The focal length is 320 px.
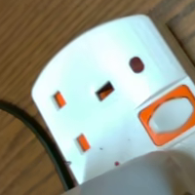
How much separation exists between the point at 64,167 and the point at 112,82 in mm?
70

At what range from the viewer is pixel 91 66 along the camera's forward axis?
13.2 centimetres

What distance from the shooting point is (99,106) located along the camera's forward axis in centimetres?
13.0

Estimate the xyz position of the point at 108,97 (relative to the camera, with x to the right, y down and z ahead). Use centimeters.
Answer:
(0.5, 0.0, 12.7)

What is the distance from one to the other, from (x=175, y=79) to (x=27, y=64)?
102 mm

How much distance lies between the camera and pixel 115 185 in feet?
0.30

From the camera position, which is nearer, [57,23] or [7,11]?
[57,23]

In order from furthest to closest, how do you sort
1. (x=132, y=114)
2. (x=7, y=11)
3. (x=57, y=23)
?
(x=7, y=11)
(x=57, y=23)
(x=132, y=114)

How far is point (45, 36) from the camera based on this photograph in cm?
18.3

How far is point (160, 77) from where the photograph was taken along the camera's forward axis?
117 mm

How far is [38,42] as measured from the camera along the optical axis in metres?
0.19

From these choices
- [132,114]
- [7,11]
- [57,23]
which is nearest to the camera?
[132,114]

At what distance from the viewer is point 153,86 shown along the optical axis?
118 mm

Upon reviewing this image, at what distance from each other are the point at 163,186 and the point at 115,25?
0.07 meters

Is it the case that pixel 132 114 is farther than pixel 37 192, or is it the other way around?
pixel 37 192

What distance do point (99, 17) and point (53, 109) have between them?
53 millimetres

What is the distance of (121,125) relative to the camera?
124 millimetres

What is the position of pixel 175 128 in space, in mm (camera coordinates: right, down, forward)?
(29, 11, 113)

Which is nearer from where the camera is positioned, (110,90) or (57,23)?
(110,90)

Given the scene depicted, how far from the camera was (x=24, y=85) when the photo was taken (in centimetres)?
19.3

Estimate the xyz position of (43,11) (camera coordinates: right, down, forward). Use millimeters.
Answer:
(-28, -47, 183)

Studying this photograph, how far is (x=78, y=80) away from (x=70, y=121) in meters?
0.02

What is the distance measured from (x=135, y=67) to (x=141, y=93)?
1.0 cm
